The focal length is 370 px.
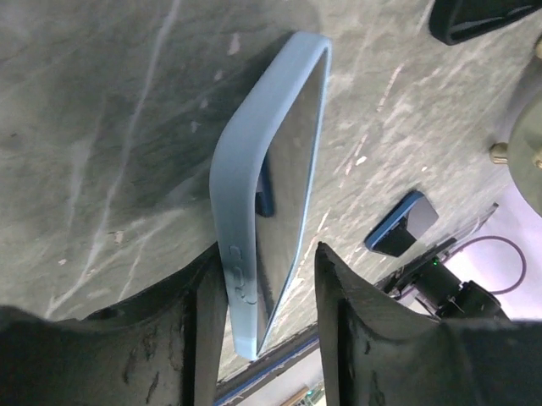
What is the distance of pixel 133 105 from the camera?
0.109 m

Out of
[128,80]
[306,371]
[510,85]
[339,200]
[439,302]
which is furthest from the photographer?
[306,371]

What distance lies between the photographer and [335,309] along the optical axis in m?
0.085

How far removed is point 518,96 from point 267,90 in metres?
0.336

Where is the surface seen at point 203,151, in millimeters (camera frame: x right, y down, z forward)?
(-25, -19, 138)

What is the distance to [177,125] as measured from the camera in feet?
0.405

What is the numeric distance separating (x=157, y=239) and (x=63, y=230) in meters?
0.039

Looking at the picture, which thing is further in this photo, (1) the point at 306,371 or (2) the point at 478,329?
(1) the point at 306,371

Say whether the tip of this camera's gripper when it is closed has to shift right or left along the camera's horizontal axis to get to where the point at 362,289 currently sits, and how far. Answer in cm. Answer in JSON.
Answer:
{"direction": "right", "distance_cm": 2.2}

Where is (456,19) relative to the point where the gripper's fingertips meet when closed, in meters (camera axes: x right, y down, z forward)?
(0.088, -0.107, 0.022)

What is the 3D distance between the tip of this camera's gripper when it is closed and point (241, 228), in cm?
4.8

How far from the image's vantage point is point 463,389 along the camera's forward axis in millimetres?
30

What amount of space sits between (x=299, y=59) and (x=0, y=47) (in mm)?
73

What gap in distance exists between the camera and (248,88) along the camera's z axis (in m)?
0.131

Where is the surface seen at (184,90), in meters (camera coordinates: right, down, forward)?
(-0.027, -0.035, 0.116)

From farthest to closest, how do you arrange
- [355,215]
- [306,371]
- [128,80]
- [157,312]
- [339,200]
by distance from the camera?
[306,371] → [355,215] → [339,200] → [128,80] → [157,312]

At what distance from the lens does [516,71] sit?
0.284 metres

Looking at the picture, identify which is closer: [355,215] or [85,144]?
[85,144]

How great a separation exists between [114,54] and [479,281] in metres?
0.942

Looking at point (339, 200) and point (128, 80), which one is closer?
point (128, 80)

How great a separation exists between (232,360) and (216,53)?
29.4cm

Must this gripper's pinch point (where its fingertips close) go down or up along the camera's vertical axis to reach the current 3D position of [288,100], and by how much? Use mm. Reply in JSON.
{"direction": "up", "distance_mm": 46}

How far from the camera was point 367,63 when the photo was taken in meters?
0.163

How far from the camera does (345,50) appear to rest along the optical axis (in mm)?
148

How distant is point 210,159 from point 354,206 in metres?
0.151

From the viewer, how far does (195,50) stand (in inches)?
4.28

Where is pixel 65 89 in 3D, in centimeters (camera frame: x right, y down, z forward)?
(-5.2, -2.9, 9.5)
